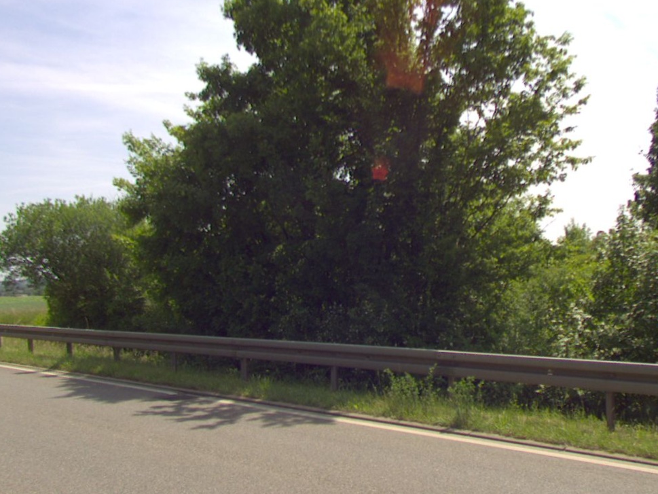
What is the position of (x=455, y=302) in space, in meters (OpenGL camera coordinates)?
(2.28, -0.97, -12.14)

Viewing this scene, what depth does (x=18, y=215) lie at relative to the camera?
3637 cm

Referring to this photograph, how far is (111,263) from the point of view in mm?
35476

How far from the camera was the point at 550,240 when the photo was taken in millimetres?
11027

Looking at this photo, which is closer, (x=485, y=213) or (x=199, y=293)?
(x=485, y=213)

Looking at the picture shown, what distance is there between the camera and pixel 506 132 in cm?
1149

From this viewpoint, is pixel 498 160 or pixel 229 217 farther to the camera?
pixel 229 217

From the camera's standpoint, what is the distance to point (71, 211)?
36.0 meters

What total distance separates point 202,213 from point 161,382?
465 centimetres

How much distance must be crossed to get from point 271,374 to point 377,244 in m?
3.62

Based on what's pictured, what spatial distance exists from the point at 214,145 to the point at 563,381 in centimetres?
804

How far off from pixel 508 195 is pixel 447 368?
554cm

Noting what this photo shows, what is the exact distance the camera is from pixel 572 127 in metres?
11.8

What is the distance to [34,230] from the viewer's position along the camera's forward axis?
35331mm

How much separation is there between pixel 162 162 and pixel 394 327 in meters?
6.03

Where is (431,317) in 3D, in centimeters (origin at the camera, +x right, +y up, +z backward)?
(187, -126, -1226)

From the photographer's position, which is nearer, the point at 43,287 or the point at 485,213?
the point at 485,213

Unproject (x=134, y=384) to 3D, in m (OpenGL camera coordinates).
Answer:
(-3.17, -2.19, -11.05)

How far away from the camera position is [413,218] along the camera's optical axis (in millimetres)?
12282

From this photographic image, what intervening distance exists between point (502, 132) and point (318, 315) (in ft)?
15.6

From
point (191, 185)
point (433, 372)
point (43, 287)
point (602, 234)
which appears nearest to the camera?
point (433, 372)

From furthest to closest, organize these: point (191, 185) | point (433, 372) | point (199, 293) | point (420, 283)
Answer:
point (199, 293), point (191, 185), point (420, 283), point (433, 372)

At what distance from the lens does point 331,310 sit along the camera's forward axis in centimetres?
1531
